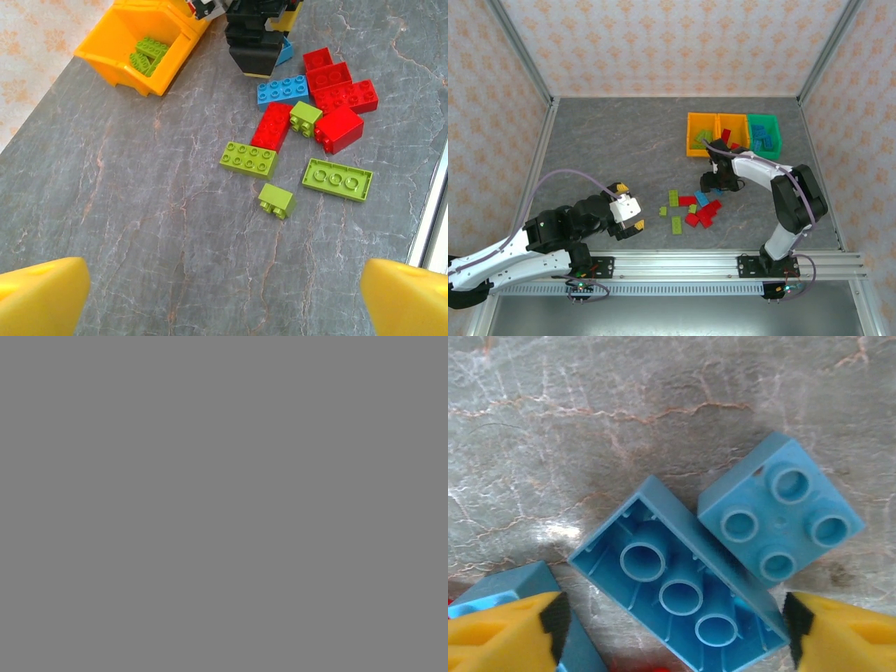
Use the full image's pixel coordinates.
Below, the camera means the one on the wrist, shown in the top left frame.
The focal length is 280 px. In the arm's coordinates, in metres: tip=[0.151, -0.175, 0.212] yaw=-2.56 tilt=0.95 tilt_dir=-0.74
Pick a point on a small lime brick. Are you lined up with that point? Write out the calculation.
Small lime brick: at (276, 201)
Spot straight below the gripper: (295, 292)
Error right in the picture ≈ -0.005 m
Error up in the picture ≈ 0.085 m
Picture right, in the arm's axes = (cos(yaw), sin(yaw)) = (cos(-2.56), sin(-2.56)) = (-0.836, -0.549)
Picture up, in the arm's axes = (-sin(yaw), cos(yaw)) = (0.549, -0.836)
Move = error right * picture right + error up * picture up = -0.005 * (-0.836, -0.549) + 0.085 * (0.549, -0.836) = (0.051, -0.068) m
Target = tip + move = (0.151, -0.175) + (0.051, -0.068) = (0.202, -0.243) m
Distance to move = sqrt(0.051^2 + (-0.068)^2) = 0.085 m
Lined up (within 0.02 m)? 0.085 >= 0.02, so no
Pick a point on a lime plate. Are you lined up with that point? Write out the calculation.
Lime plate: at (336, 180)
Spot straight below the gripper: (295, 292)
Error right in the picture ≈ 0.056 m
Error up in the picture ≈ 0.108 m
Picture right, in the arm's axes = (cos(yaw), sin(yaw)) = (cos(-2.56), sin(-2.56)) = (-0.836, -0.549)
Picture up, in the arm's axes = (-sin(yaw), cos(yaw)) = (0.549, -0.836)
Move = error right * picture right + error up * picture up = 0.056 * (-0.836, -0.549) + 0.108 * (0.549, -0.836) = (0.012, -0.121) m
Target = tip + move = (0.151, -0.175) + (0.012, -0.121) = (0.163, -0.296) m
Distance to move = sqrt(0.012^2 + (-0.121)^2) = 0.122 m
Lined up (within 0.02 m)? 0.122 >= 0.02, so no
